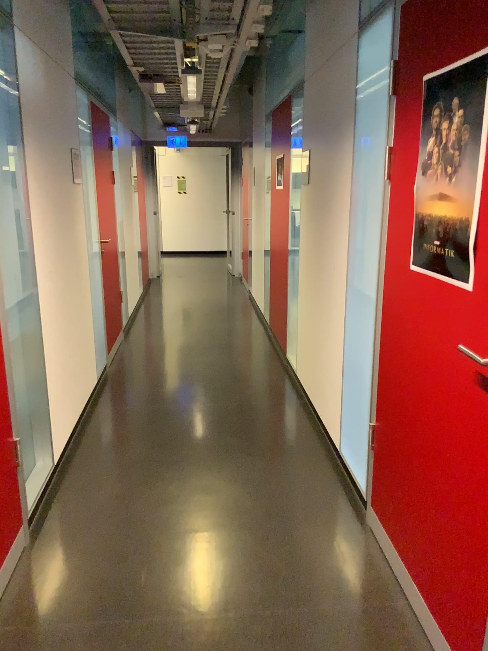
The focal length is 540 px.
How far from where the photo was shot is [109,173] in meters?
4.38

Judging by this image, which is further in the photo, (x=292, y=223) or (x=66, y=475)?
(x=292, y=223)

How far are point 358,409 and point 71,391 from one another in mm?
1634

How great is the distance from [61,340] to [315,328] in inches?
60.6

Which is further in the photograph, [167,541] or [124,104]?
[124,104]

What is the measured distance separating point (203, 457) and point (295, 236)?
6.83 ft

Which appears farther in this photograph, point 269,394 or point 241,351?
point 241,351

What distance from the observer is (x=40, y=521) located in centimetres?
242

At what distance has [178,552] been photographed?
2236 mm

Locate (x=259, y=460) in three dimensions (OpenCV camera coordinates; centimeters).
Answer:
(9, 79, 300)

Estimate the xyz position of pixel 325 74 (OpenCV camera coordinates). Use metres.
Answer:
(0.44, -1.30, 2.87)

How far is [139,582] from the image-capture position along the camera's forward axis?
2.06m

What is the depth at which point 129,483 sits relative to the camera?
2.75 m

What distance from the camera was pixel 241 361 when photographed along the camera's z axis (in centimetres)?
471

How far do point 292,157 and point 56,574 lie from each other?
3270mm

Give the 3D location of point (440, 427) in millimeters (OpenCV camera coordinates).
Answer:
(619, 343, 1702)

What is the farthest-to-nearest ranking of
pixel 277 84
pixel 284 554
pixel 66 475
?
1. pixel 277 84
2. pixel 66 475
3. pixel 284 554

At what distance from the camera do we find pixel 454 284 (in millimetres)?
1561

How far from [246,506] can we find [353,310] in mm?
1070

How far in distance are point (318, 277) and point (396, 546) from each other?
169 centimetres

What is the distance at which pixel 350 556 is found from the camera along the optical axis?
2.21 m

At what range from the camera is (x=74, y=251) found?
325cm

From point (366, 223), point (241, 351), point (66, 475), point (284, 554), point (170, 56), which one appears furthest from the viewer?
point (241, 351)
